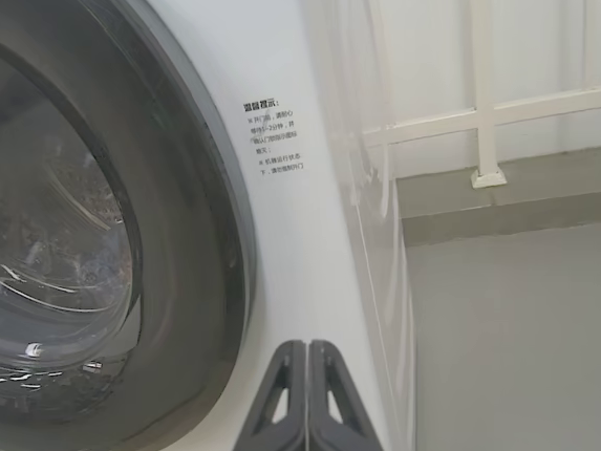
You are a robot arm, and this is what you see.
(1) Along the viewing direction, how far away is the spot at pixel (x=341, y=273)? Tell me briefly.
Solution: 349 mm.
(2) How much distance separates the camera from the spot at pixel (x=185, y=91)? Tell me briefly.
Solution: Roughly 285 mm.
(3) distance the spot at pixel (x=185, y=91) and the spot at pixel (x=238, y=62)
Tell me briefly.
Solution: Around 38 mm, point to point.
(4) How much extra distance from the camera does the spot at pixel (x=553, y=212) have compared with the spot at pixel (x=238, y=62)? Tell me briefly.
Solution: Roughly 739 mm farther from the camera.
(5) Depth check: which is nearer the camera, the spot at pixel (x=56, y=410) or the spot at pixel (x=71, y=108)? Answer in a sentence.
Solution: The spot at pixel (x=71, y=108) is closest.
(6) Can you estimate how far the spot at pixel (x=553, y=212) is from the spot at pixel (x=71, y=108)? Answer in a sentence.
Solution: They're about 973 mm apart.
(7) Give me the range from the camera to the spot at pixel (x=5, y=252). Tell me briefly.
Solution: Around 489 mm.
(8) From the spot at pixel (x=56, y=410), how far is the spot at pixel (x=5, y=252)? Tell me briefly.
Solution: Close to 164 mm.
